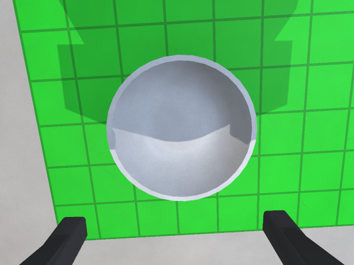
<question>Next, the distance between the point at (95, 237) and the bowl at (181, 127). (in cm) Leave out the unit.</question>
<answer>11.2</answer>
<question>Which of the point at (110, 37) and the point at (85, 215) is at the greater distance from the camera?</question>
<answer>point at (85, 215)</answer>
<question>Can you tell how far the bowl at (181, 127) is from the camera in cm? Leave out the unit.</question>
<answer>16.7</answer>
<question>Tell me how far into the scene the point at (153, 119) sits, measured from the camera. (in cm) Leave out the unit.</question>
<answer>16.6</answer>
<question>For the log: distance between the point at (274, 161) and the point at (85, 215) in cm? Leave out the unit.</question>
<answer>14.8</answer>
